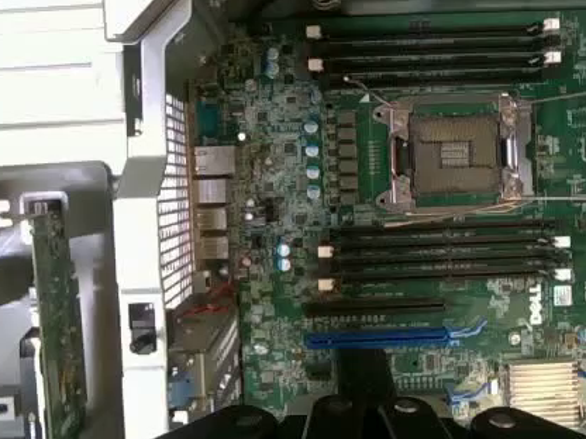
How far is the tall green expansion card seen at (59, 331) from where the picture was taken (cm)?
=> 32.9 centimetres
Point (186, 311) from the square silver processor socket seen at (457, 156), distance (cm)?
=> 19.1 centimetres
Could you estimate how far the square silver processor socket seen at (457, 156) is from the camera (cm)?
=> 34.9 centimetres
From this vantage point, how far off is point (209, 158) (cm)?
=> 32.9 centimetres
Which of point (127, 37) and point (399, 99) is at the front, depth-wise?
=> point (127, 37)
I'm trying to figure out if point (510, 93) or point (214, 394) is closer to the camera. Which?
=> point (214, 394)
